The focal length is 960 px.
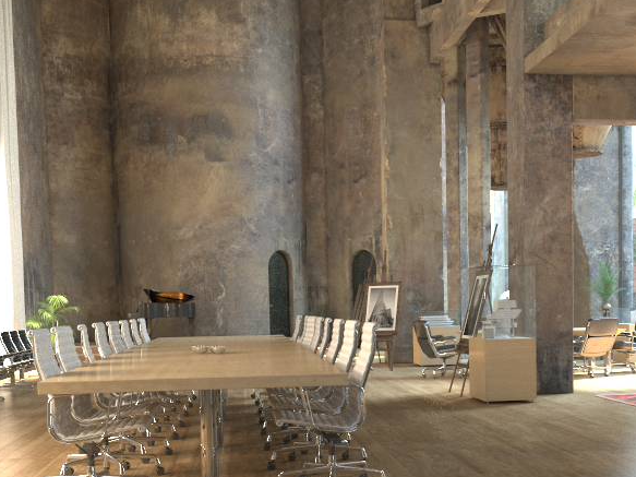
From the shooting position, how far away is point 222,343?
1004cm

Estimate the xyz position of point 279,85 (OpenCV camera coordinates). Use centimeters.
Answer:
(-95, -389, 2583)

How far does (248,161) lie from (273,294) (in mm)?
3456

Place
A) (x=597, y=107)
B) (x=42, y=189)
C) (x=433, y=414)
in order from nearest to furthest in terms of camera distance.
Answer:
1. (x=433, y=414)
2. (x=597, y=107)
3. (x=42, y=189)

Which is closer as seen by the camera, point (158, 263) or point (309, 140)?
point (158, 263)

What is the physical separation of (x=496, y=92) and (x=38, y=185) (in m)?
10.9

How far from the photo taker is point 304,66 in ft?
89.1

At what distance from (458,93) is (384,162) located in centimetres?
238

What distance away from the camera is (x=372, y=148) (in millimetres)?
25576

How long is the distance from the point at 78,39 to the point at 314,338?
1810 cm

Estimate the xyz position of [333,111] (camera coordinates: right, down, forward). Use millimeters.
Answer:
(441, -3347, 26583)

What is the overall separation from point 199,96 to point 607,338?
14.0 meters

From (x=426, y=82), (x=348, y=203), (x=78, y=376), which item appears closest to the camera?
(x=78, y=376)

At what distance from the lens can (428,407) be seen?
1027 centimetres

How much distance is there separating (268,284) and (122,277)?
12.8ft

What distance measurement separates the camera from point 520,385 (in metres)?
10.5

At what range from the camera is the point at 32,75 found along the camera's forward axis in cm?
2341

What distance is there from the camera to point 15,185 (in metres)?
20.2

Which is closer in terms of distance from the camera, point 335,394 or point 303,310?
point 335,394

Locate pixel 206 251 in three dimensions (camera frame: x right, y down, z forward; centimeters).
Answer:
(-278, 36, 2461)

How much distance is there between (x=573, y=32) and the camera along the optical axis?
10.0m

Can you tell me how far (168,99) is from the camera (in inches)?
984

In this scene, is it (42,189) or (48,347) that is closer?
(48,347)
